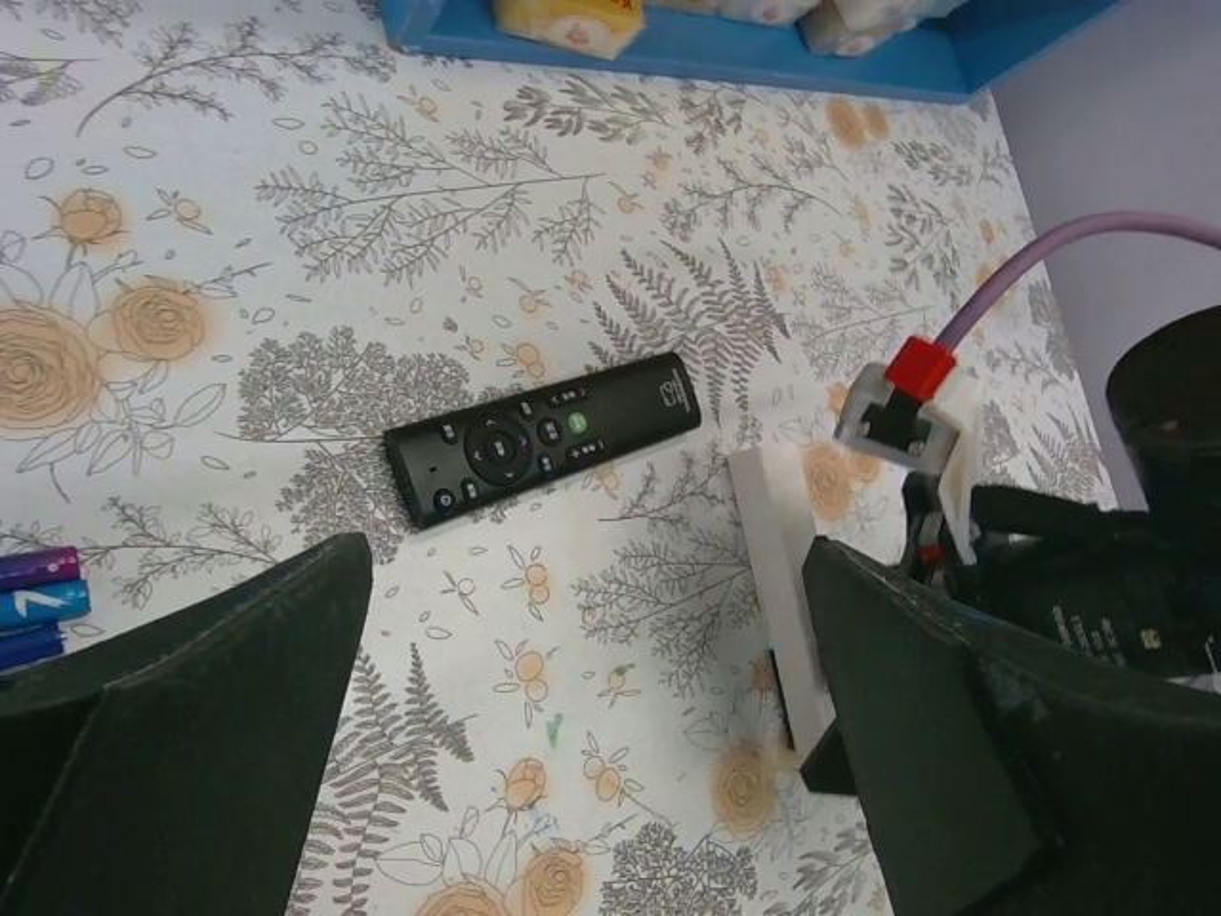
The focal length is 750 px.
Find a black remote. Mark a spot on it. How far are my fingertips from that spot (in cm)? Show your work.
Where the fingertips would meet: at (588, 555), depth ~ 14.9 cm
Black remote: at (455, 462), depth ~ 28.3 cm
Ahead = object depth - fingertip depth = 28.3 - 14.9 = 13.4 cm
Right of the fingertips ~ -5.2 cm
Down from the fingertips ~ -1.9 cm
Distance = sqrt(ahead**2 + right**2 + down**2) = sqrt(13.4**2 + (-5.2)**2 + (-1.9)**2) = 14.5 cm
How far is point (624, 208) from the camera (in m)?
0.38
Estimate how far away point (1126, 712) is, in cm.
6.4
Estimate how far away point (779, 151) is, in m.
0.46
